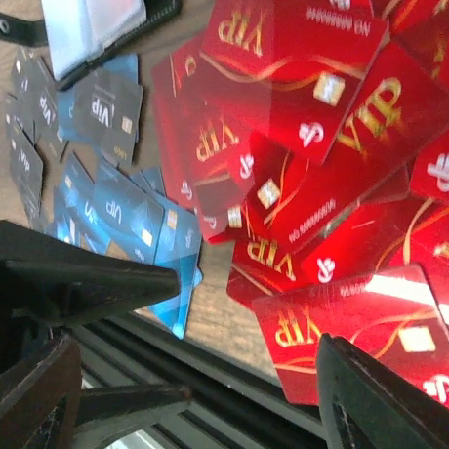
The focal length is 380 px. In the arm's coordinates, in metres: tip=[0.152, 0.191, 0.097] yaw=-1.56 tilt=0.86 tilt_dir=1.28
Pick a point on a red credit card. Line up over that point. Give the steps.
Red credit card: at (384, 311)
Going straight down, the gripper lands at: (360, 278)
Error right in the image ≈ 0.011 m
Error up in the image ≈ -0.011 m
Image right, in the arm's axes = (cos(yaw), sin(yaw)) = (cos(-1.56), sin(-1.56)) = (0.011, -1.000)
Image up, in the arm's axes = (-sin(yaw), cos(yaw)) = (1.000, 0.011)
Move = error right × image right + error up × image up = 0.011 × (0.011, -1.000) + (-0.011) × (1.000, 0.011) = (-0.011, -0.011) m
Target = tip + move = (0.152, 0.191) + (-0.011, -0.011) = (0.141, 0.180) m
Length of the move = √((-0.011)² + (-0.011)²) = 0.016 m
Lined up already (within 0.02 m)? 0.016 < 0.02, so yes
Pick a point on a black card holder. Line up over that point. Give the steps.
Black card holder: at (13, 26)
Going straight down, the gripper lands at: (360, 278)
Error right in the image ≈ -0.269 m
Error up in the image ≈ 0.141 m
Image right, in the arm's axes = (cos(yaw), sin(yaw)) = (cos(-1.56), sin(-1.56)) = (0.011, -1.000)
Image up, in the arm's axes = (-sin(yaw), cos(yaw)) = (1.000, 0.011)
Move = error right × image right + error up × image up = -0.269 × (0.011, -1.000) + 0.141 × (1.000, 0.011) = (0.138, 0.271) m
Target = tip + move = (0.152, 0.191) + (0.138, 0.271) = (0.290, 0.462) m
Length of the move = √(0.138² + 0.271²) = 0.304 m
Lined up already (within 0.02 m)? 0.304 ≥ 0.02, so no
